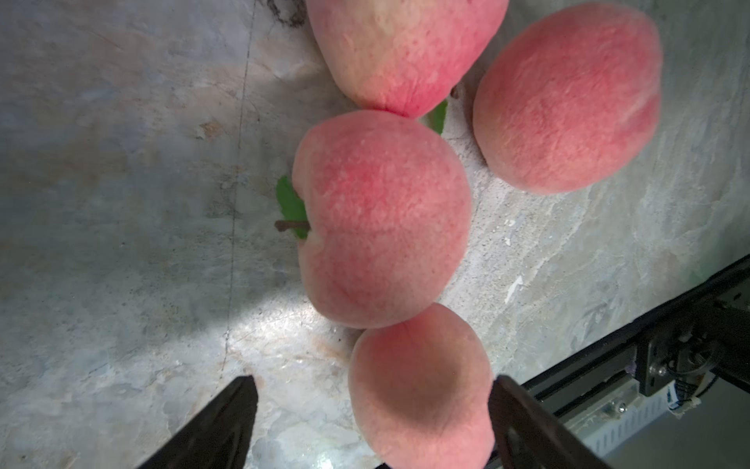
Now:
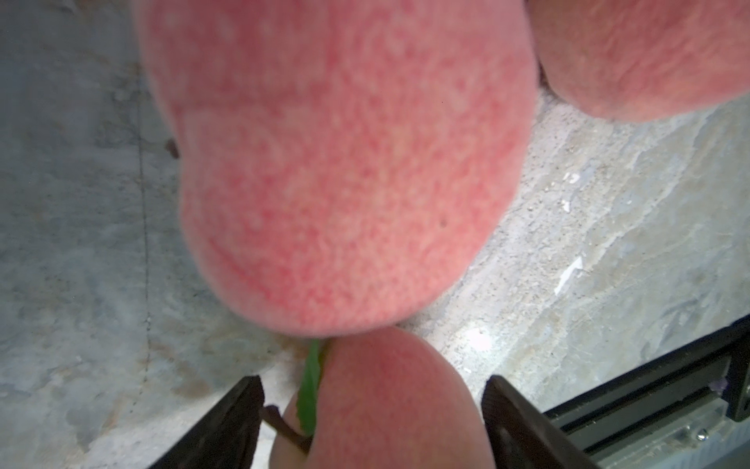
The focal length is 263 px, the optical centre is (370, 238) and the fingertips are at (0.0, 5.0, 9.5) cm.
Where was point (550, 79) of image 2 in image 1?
[489, 166]
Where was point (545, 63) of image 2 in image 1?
[486, 157]
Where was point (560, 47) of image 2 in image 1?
[492, 154]
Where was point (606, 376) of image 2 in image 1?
[548, 364]
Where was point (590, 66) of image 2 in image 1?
[508, 168]
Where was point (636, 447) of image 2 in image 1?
[575, 420]
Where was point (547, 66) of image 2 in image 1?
[487, 159]
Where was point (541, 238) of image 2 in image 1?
[492, 264]
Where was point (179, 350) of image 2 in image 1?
[246, 354]
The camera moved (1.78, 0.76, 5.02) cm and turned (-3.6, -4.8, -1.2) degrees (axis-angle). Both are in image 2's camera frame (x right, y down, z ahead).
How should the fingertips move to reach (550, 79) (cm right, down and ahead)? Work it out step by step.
Same point in image 1: (489, 166)
Lens distortion: small
Corrected for the turn = (489, 166) rotated by (3.6, 4.8, 1.2) degrees = (521, 147)
Disparity in y = 147 - 79 = 68 px
Pixels from centre = 147 - 238 = -91 px
Depth = (focal length × move down - pixels from centre × move ahead) / disparity = (263 × 0.76 - (-91) × 5.02) / 68 = (199.88 - (-456.82)) / 68 = 656.7 / 68 = 9.7 cm
Right of the camera ≈ 6.6 cm
Down from the camera ≈ -5.5 cm
From the fingertips = (right, down, depth) - fingertips = (6.6, -5.5, 9.7) - (0.0, 5.0, 9.5) = (6.6, -10.5, 0.2) cm
Between the fingers? no
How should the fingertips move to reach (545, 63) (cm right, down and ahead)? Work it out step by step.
Same point in image 1: (486, 157)
Lens distortion: small
Corrected for the turn = (486, 157) rotated by (3.6, 4.8, 1.2) degrees = (518, 137)
Disparity in y = 137 - 63 = 74 px
Pixels from centre = 137 - 238 = -101 px
Depth = (focal length × move down - pixels from centre × move ahead) / disparity = (263 × 0.76 - (-101) × 5.02) / 74 = (199.88 - (-507.02)) / 74 = 706.9 / 74 = 9.6 cm
Right of the camera ≈ 6.4 cm
Down from the camera ≈ -6.0 cm
From the fingertips = (right, down, depth) - fingertips = (6.4, -6.0, 9.6) - (0.0, 5.0, 9.5) = (6.4, -11.0, 0.1) cm
Between the fingers? no
